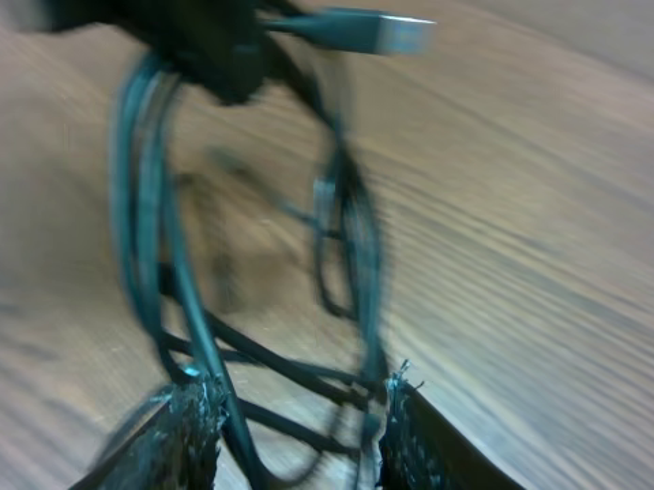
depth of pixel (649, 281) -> roughly 31.6 cm
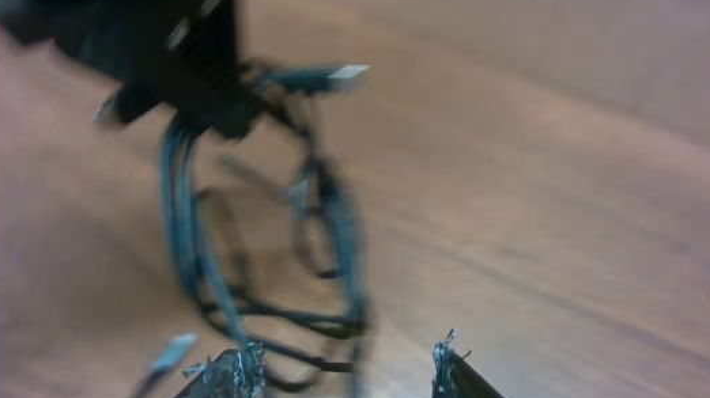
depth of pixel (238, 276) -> roughly 35.0 cm
